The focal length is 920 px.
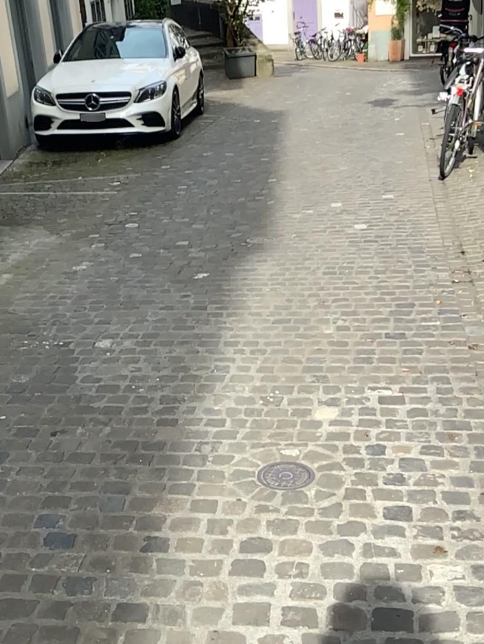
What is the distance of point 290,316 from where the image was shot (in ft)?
14.4

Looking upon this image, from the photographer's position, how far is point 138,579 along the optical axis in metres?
2.50

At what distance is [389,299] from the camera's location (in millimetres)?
4531

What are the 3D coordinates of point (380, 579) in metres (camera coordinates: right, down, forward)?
(0.36, 0.67, 2.47)

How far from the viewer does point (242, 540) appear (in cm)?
266

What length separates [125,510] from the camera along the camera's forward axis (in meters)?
2.83

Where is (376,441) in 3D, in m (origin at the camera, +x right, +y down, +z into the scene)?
(0.46, 0.41, 3.19)

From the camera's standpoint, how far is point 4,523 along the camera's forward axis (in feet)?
9.11

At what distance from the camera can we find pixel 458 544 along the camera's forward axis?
2.61 metres

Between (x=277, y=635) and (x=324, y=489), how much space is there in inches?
27.9

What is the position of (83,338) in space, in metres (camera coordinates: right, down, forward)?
(-0.75, 0.08, 4.28)

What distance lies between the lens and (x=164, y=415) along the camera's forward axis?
11.4ft

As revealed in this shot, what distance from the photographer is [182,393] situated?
364 centimetres
